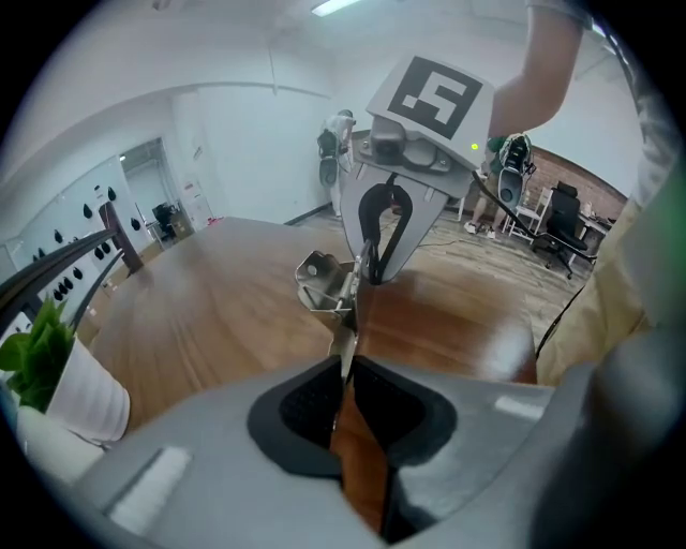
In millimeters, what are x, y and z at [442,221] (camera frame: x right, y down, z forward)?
(1466, -823, 2141)

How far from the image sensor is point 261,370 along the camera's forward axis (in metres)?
0.127

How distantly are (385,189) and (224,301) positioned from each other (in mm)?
251

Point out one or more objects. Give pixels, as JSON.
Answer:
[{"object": "clip", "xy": [327, 284]}]

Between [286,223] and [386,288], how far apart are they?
2547 millimetres

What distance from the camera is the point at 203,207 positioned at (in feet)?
6.465

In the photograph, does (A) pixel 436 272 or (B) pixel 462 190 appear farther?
(A) pixel 436 272

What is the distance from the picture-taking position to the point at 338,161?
2.141 metres

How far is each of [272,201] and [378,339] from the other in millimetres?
2473

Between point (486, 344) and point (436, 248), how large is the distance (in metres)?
1.755

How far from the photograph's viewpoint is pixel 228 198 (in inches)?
62.38

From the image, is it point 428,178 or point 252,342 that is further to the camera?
point 252,342

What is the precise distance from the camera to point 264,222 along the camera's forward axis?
46.4cm

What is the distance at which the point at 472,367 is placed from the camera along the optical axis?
0.108 meters

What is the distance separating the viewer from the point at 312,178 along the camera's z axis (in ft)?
8.124

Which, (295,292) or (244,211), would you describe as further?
(244,211)

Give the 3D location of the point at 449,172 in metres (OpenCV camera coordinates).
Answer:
(0.084, -0.083, 0.102)

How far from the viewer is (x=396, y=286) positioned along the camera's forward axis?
196 mm
